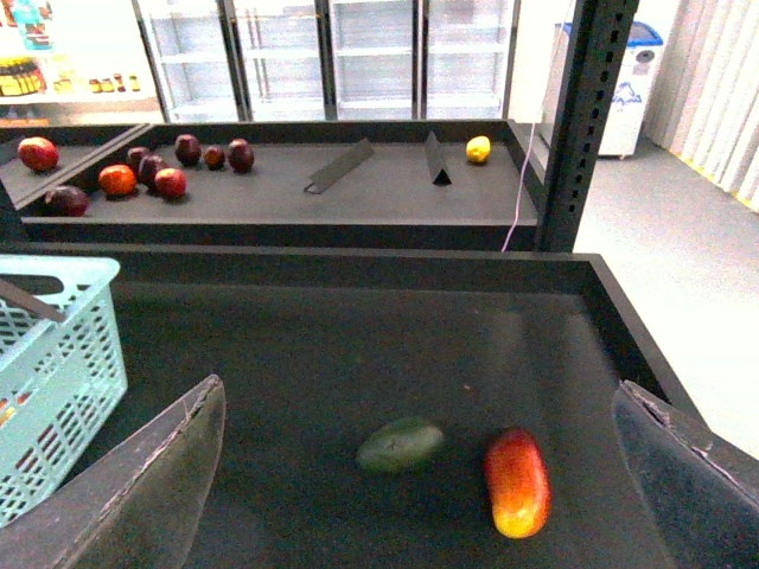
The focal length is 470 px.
What horizontal direction, left or right, takes the oval fruit at [518, 481] to the avocado at [402, 445] in this picture?
Answer: left
is the avocado at [402, 445] less than 30 millimeters across
Answer: no
Does the oval fruit at [518, 481] measure under 38 millimeters across?
Answer: no
